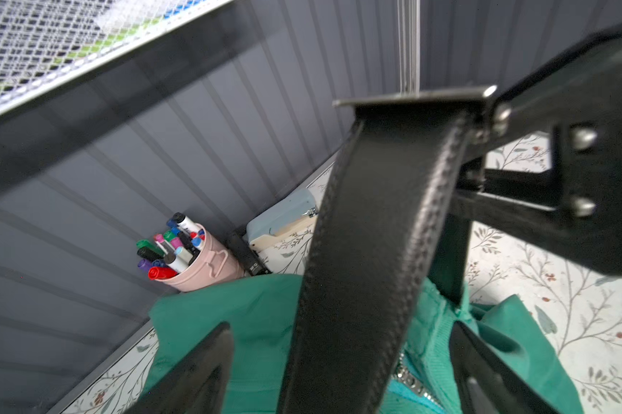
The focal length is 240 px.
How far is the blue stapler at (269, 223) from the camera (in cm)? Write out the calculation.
True size ≈ 14.6 cm
Edge pixels: (244, 236), (315, 203)
Apparent size = sqrt((315 - 244)^2 + (236 - 203)^2) = 78 px
Distance from the camera = focal length * true size / apparent size = 240 * 14.6 / 78 = 44.9 cm
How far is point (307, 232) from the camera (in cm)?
48.1
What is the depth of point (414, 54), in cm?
63.7
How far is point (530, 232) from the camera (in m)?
0.092
